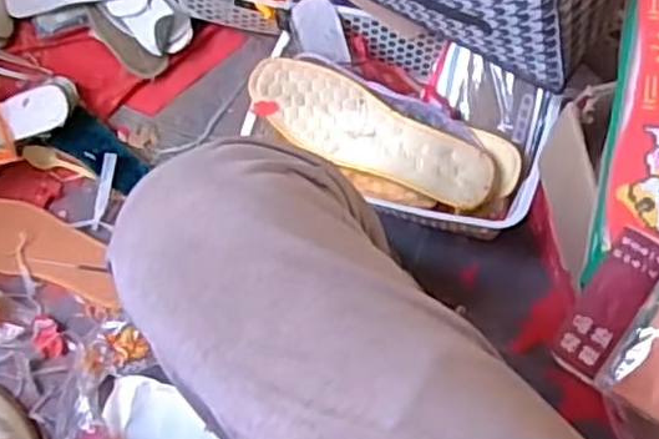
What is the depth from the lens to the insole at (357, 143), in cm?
79.4
